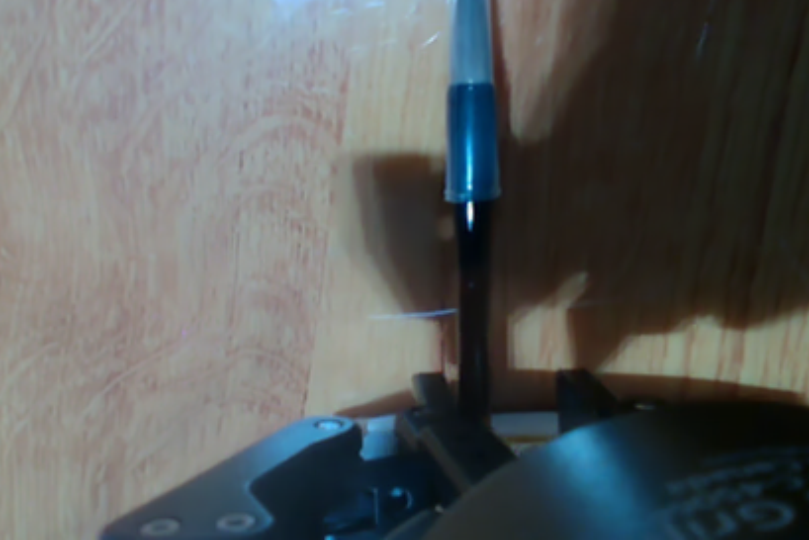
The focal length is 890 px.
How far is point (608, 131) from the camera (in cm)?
21.4
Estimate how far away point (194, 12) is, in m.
0.214
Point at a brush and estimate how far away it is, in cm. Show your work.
Position in the image: (471, 143)
Edges: (446, 144), (497, 144)
Apparent size = 497 - 446 = 51 px
Actual size ~ 1.1 cm
Depth = focal length * actual size / apparent size = 890 * 1.1 / 51 = 19.2 cm
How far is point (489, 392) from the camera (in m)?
0.229
